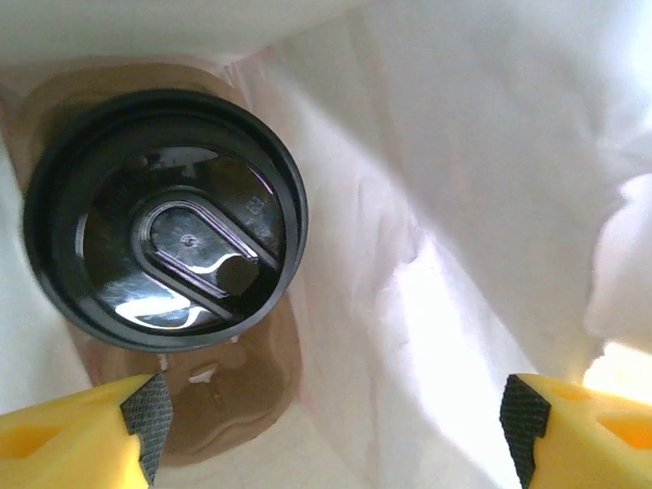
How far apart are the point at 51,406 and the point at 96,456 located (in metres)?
0.01

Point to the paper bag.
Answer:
(461, 181)

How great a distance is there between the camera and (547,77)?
36.1cm

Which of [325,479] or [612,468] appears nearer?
[612,468]

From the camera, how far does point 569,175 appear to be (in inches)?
14.77

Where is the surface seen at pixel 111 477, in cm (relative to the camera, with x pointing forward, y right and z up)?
(7.2, -3.8, -4.1)

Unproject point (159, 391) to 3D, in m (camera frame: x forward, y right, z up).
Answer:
(0.090, -0.037, -0.033)

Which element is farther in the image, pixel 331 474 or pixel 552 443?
pixel 331 474

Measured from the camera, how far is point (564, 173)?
1.231ft

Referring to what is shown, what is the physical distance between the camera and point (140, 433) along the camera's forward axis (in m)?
0.08

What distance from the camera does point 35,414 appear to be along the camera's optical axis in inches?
2.85

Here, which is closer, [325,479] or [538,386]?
[538,386]

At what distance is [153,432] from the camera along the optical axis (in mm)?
88

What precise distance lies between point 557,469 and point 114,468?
79 mm

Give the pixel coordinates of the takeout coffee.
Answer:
(165, 216)

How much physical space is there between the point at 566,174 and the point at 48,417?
419 millimetres

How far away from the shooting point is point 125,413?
0.08m

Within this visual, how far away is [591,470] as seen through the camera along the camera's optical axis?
2.48 inches

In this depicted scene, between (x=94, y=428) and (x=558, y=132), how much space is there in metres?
0.42
